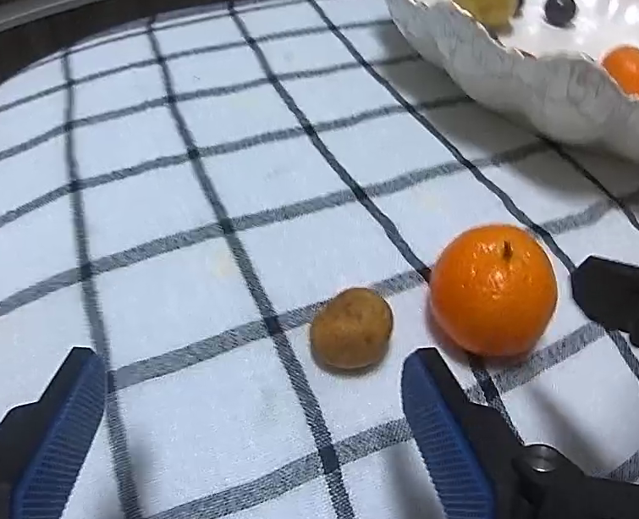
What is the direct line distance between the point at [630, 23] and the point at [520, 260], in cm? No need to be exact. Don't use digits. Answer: Thirty-two centimetres.
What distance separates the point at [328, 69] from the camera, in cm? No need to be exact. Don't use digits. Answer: Thirty centimetres.
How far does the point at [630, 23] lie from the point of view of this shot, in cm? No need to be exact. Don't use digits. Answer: Thirty-three centimetres.
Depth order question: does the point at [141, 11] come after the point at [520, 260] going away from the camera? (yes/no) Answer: Yes.
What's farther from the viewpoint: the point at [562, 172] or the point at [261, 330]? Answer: The point at [562, 172].
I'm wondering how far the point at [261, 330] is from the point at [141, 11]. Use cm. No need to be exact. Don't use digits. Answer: Sixty-four centimetres.
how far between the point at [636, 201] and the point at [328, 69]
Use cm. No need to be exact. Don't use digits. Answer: Nineteen centimetres.
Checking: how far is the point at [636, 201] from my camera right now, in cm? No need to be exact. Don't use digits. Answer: Twenty-three centimetres.
